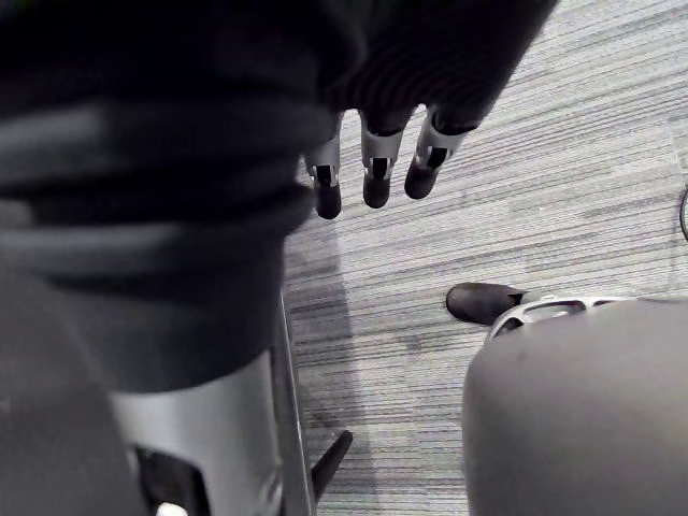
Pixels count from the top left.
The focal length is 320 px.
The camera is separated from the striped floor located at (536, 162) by 0.540m.
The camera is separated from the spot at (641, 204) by 0.483m.
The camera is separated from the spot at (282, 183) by 0.056m.
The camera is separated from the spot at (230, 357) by 0.060m.
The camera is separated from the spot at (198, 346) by 0.056m.
